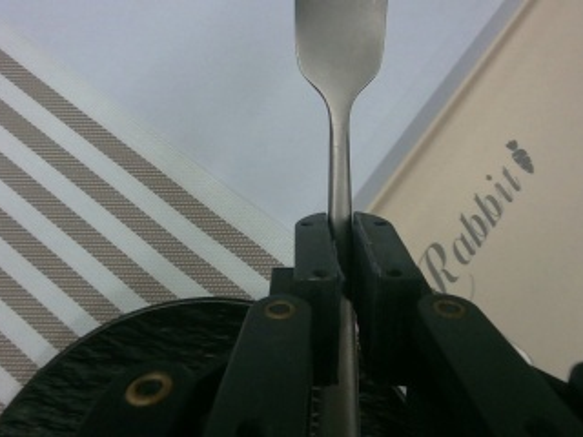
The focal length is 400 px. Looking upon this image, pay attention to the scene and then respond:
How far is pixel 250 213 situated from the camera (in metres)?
0.21

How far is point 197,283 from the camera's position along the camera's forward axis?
20.2 cm

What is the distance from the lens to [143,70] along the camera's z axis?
231 millimetres

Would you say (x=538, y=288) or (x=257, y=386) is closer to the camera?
(x=257, y=386)

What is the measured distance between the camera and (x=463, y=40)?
225 mm

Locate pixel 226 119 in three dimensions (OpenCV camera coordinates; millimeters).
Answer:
(-36, -55, 222)

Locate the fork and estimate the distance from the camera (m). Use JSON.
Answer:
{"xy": [339, 110], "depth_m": 0.097}

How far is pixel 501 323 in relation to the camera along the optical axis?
188 millimetres

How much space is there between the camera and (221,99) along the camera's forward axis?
0.737ft

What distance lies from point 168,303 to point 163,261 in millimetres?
34

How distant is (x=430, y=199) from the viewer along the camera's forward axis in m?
0.20

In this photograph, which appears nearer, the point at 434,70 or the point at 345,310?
the point at 345,310

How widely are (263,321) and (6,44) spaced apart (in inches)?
10.52

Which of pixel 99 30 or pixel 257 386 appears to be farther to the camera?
pixel 99 30

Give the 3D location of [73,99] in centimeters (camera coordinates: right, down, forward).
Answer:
(-12.4, -6.8, 22.9)

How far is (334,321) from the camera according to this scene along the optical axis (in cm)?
7.6

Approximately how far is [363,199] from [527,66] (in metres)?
0.12

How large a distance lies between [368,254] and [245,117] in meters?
0.16
